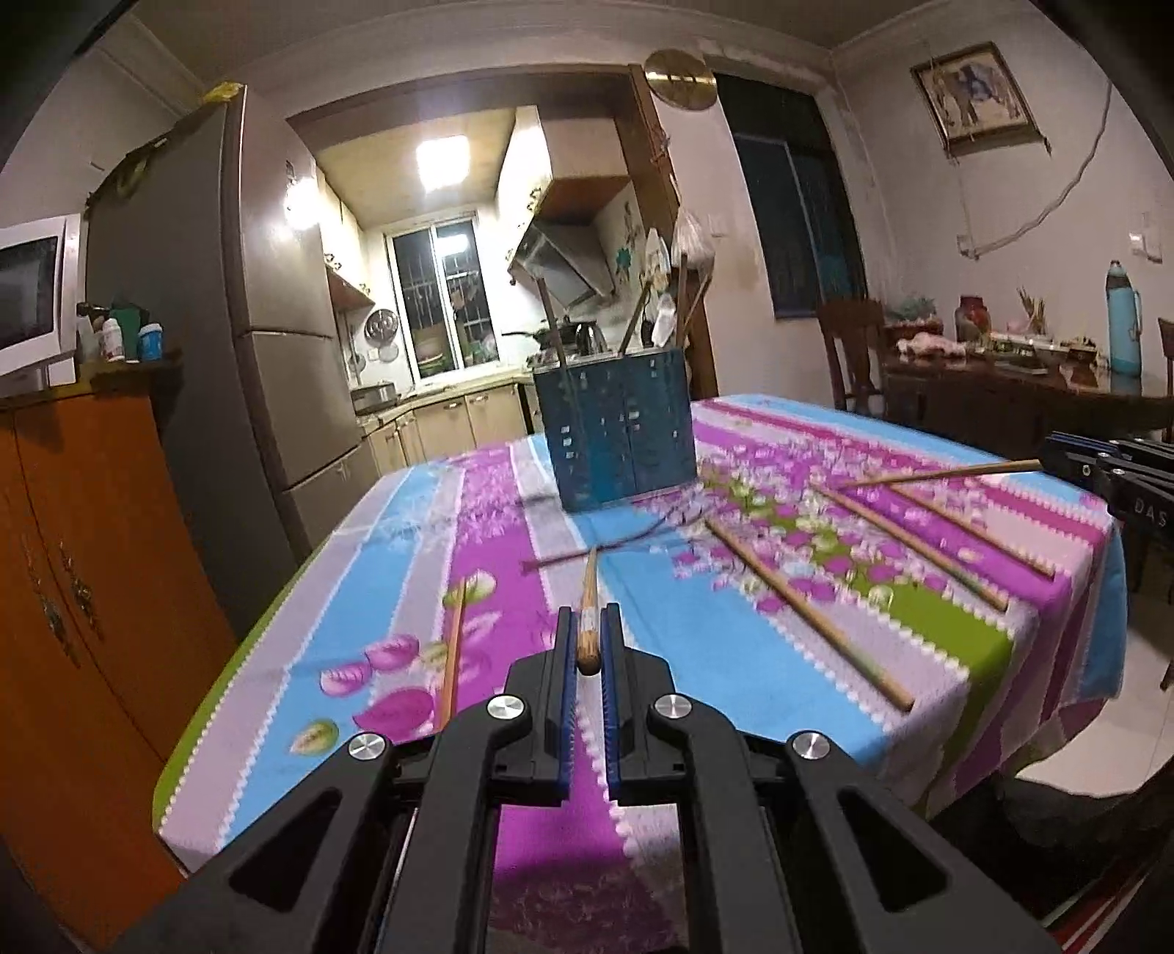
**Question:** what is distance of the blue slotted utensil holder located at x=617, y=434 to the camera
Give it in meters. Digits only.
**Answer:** 0.421

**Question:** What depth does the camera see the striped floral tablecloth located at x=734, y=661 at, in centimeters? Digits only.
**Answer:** 20.9

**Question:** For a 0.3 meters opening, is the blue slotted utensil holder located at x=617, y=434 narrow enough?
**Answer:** yes

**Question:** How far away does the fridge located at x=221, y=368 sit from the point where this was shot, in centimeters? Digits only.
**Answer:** 69.3

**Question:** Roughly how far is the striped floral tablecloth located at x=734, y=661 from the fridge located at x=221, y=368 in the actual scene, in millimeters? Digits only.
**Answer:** 1036

